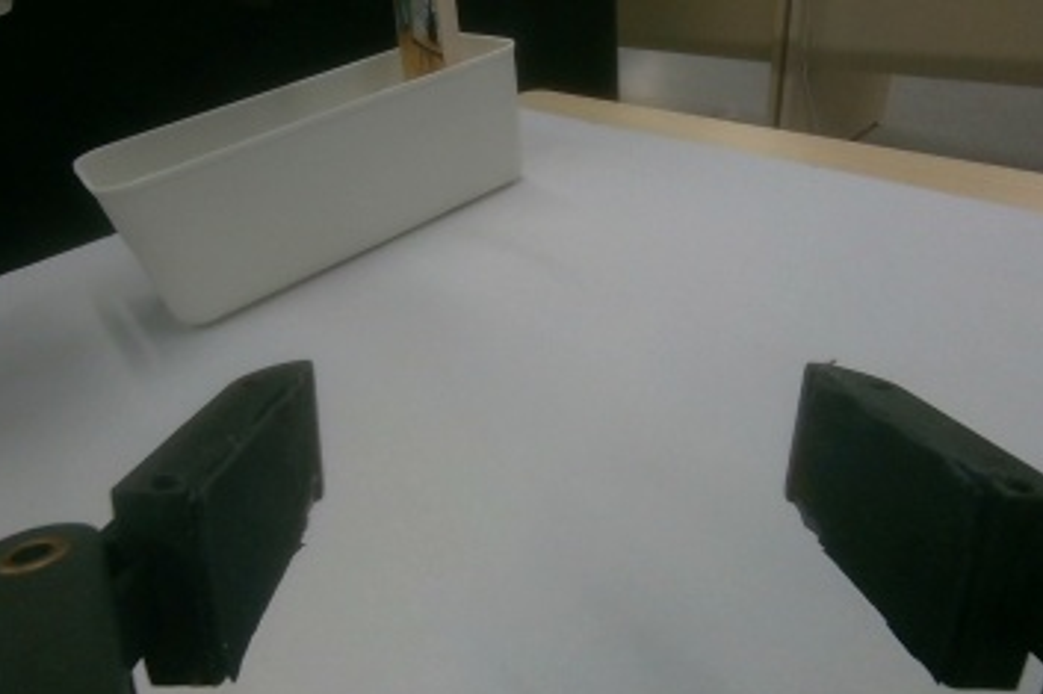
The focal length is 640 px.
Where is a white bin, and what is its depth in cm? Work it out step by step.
Position in the image: (270, 184)
Edges: (127, 243), (514, 114)
Size in pixels = sqrt((514 - 127)**2 + (243 - 114)**2) = 408 px
Real size ~ 25.4 cm
Distance from the camera = focal length * real size / size in pixels = 640 * 25.4 / 408 = 39.8 cm
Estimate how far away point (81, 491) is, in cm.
28.9
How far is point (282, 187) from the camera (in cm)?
37.0
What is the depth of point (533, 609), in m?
0.208
